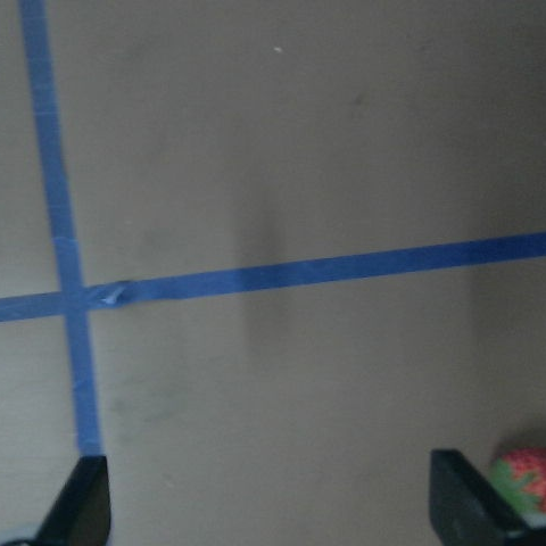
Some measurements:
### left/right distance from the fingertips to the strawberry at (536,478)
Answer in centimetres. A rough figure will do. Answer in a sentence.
Compared with the fingertips, the strawberry at (536,478) sits off to the side by 11 cm to the right.

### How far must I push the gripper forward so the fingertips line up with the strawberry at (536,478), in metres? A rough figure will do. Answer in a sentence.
Along the tool axis, the strawberry at (536,478) sits beyond the tool tip by 0.04 m.

